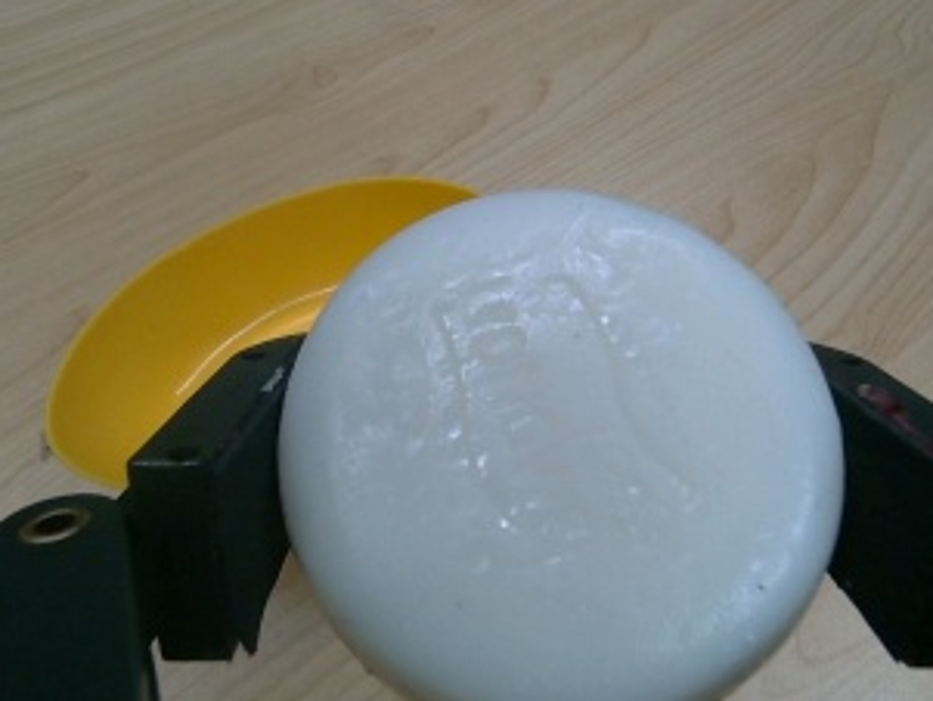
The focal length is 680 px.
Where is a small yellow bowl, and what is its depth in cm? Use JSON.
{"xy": [234, 293], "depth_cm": 19.0}
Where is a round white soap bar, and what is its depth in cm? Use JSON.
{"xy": [562, 473], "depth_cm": 6.5}
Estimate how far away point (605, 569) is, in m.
0.062
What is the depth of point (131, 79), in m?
0.289
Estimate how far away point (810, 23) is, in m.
0.327
